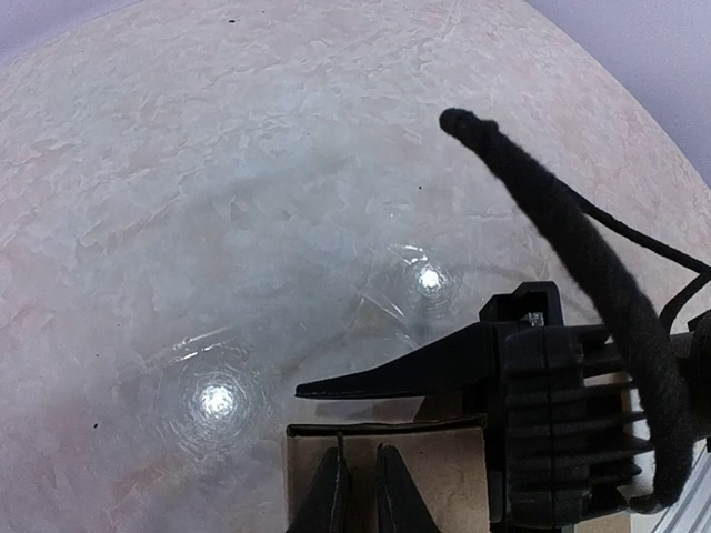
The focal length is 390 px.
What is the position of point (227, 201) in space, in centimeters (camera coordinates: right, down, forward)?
(-8.4, -4.2, 24.2)

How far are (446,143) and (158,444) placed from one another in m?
0.29

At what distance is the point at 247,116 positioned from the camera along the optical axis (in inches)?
10.87

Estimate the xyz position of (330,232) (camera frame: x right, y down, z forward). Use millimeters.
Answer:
(-16, -22, 244)

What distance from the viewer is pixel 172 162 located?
0.25 meters

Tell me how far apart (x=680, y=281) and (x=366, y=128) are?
1.057ft

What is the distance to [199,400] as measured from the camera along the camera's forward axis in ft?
0.62

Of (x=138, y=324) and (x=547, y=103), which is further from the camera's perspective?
(x=547, y=103)

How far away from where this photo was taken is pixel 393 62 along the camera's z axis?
0.33m

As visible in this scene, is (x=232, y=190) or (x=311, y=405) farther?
(x=232, y=190)

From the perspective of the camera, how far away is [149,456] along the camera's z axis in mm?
171

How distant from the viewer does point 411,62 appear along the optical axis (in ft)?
1.11

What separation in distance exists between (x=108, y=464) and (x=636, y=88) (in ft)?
2.44

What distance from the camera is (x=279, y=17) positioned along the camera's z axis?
13.56 inches

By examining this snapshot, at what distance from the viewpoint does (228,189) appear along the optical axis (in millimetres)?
246

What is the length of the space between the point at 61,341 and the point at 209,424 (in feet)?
0.35

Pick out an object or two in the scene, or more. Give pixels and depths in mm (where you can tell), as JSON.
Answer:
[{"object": "table", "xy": [223, 168], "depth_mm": 252}, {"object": "cable", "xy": [556, 222]}]

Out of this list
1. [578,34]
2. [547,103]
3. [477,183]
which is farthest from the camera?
[578,34]
